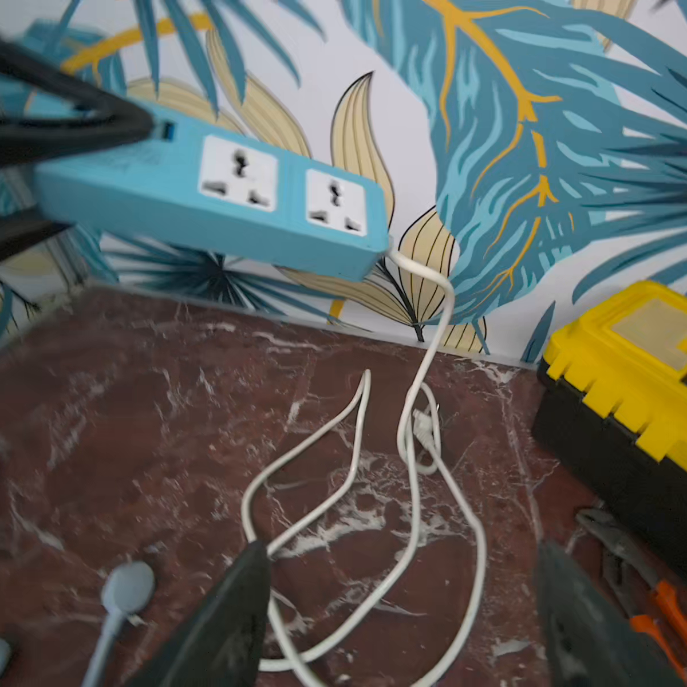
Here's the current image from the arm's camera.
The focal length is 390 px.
Is the blue power strip located at (214,197) less than 11 inches from where the fingers end? True or false?
=> true
Ignoring left-right and up-down, how far ahead of the fingers along the tool axis is the plug located at (424,426)?
=> about 13.3 inches
Is the plug located at (424,426) to the gripper's left or to its right?
=> right
